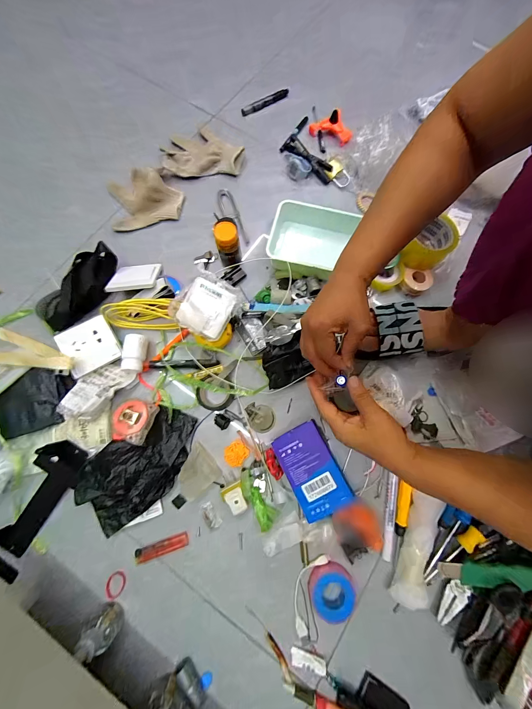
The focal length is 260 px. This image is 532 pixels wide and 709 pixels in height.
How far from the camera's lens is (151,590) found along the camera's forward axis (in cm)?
43.7

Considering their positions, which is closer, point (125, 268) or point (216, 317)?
point (216, 317)

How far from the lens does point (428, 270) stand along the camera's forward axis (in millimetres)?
528

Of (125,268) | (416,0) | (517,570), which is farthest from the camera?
(416,0)

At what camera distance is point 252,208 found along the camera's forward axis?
585 millimetres

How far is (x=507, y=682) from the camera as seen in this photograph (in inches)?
14.52

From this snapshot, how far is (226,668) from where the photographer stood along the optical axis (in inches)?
16.55

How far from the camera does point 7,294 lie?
21.84 inches

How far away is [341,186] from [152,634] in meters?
0.92

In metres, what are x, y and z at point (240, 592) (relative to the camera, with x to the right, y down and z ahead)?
(-0.039, 0.379, 0.437)

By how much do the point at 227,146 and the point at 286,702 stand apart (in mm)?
1095

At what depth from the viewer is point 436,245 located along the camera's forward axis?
48.8 centimetres

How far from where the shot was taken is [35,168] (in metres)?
0.61

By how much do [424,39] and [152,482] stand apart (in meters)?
1.99

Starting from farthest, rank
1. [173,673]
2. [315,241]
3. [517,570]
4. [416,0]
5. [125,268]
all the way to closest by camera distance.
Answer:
[416,0], [315,241], [125,268], [173,673], [517,570]

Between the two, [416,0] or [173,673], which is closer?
[173,673]

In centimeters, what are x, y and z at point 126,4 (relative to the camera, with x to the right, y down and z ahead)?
(-42.2, -107.5, 76.0)

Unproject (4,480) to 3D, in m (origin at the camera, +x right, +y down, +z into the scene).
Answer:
(-0.437, 0.208, 0.461)

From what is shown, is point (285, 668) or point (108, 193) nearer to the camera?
point (285, 668)

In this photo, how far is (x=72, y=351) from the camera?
1.602 feet

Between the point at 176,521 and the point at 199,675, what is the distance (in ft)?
0.70

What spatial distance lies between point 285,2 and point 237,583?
72.49 inches

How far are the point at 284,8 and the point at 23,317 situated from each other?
1.51m
